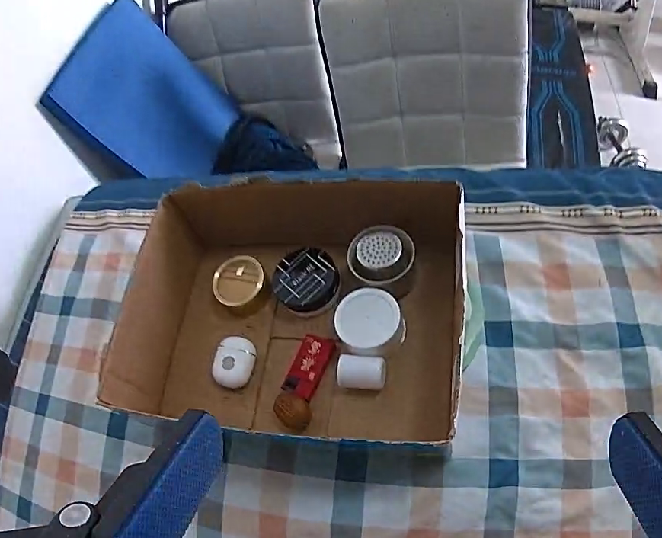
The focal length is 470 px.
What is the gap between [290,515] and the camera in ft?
1.310

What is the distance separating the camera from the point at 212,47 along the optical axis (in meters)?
0.950

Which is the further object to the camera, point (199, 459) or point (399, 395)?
point (399, 395)

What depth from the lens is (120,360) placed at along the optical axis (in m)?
0.429

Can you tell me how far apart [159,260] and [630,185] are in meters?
0.553

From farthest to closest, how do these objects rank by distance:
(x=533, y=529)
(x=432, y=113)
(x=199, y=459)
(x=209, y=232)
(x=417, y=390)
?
1. (x=432, y=113)
2. (x=209, y=232)
3. (x=417, y=390)
4. (x=533, y=529)
5. (x=199, y=459)

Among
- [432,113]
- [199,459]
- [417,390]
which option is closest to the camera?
[199,459]

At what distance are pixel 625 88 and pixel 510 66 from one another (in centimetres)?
120.8

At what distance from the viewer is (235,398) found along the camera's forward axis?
47.3 cm

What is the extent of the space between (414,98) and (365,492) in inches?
28.19

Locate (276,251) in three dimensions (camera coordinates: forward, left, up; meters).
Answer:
(0.555, 0.064, 0.020)

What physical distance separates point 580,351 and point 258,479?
34.3 centimetres

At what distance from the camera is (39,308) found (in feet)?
1.998

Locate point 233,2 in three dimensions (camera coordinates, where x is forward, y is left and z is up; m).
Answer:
(0.859, 0.224, 0.549)

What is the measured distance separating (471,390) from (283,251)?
26.5cm

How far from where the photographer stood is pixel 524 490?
363 millimetres

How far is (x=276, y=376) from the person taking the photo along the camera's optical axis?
1.570 feet

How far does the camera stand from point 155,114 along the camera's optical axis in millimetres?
869

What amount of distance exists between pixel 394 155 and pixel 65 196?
67.1cm

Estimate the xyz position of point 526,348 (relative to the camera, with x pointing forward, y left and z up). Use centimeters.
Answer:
(43.2, -19.1, -7.9)

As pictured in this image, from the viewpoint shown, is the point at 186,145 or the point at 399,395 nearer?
the point at 399,395

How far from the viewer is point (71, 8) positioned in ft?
2.244

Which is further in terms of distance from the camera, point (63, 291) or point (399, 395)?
point (63, 291)
